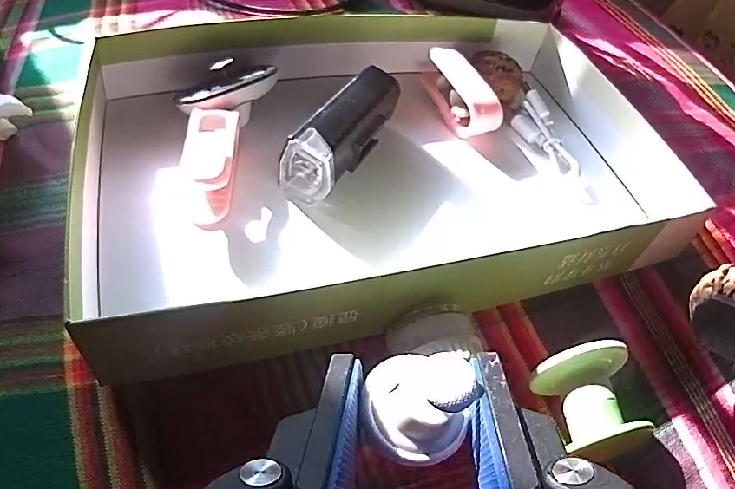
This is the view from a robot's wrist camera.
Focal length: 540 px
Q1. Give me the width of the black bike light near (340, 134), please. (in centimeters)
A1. 2.7 centimeters

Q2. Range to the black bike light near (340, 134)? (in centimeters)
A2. 19.4 centimeters

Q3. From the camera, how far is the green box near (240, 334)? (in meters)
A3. 0.139 meters

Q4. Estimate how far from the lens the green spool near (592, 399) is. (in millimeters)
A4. 148 millimeters

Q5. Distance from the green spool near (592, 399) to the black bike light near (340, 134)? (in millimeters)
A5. 126 millimeters

